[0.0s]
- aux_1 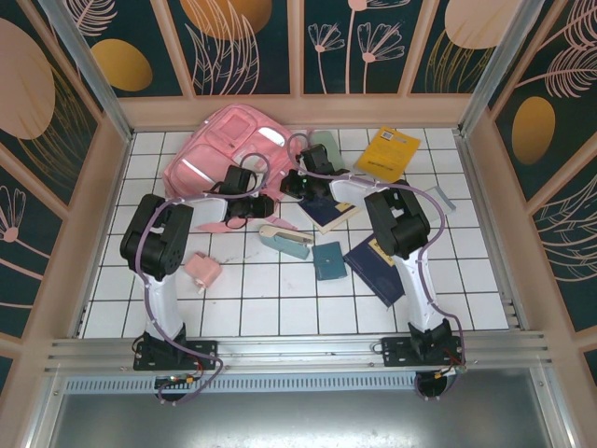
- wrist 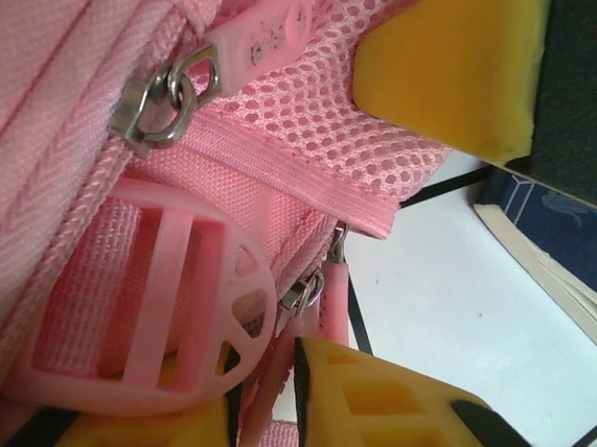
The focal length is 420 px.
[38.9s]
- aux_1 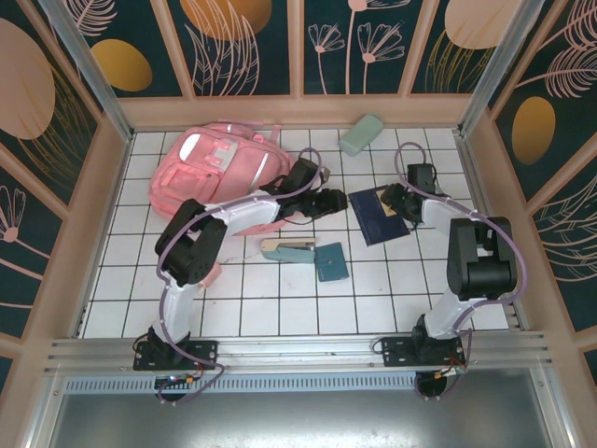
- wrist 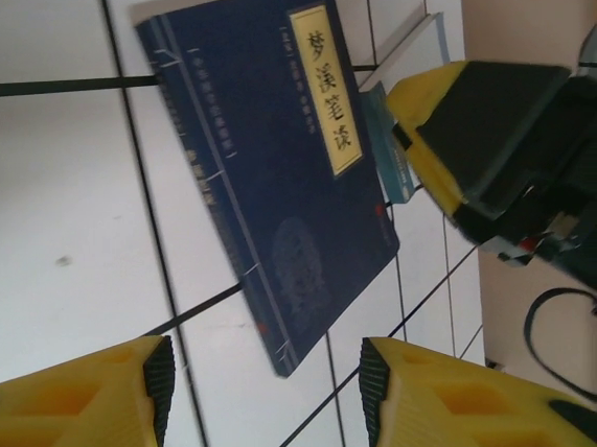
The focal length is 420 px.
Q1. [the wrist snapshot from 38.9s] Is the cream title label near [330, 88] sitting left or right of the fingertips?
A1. Right

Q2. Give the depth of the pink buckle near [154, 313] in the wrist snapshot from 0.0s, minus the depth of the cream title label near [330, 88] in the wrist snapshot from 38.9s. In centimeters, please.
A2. -17.4 centimetres

